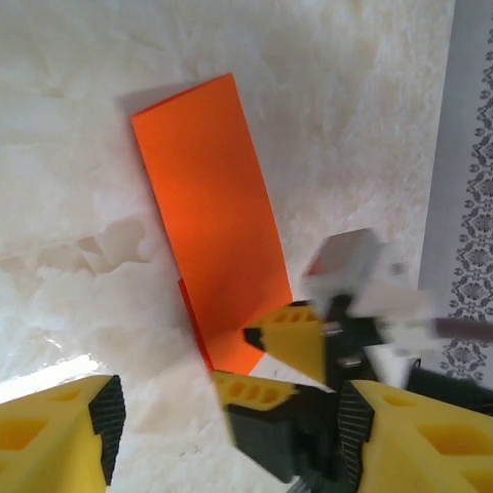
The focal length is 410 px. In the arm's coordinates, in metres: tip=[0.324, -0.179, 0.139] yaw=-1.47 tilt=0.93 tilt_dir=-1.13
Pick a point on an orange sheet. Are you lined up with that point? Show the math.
Orange sheet: pixel (193, 139)
Where the gripper would land, going straight down: (2, 295)
Error right in the image ≈ 0.112 m
Error up in the image ≈ 0.071 m
Image right, in the arm's axes = (cos(yaw), sin(yaw)) = (cos(-1.47), sin(-1.47)) = (0.101, -0.995)
Image up, in the arm's axes = (-sin(yaw), cos(yaw)) = (0.995, 0.101)
Move = error right · image right + error up · image up = 0.112 · (0.101, -0.995) + 0.071 · (0.995, 0.101) = (0.082, -0.104) m
Target = tip + move = (0.324, -0.179) + (0.082, -0.104) = (0.406, -0.283) m
Length of the move = √(0.082² + (-0.104)²) = 0.132 m
Lined up (within 0.02 m)? 0.132 ≥ 0.02, so no
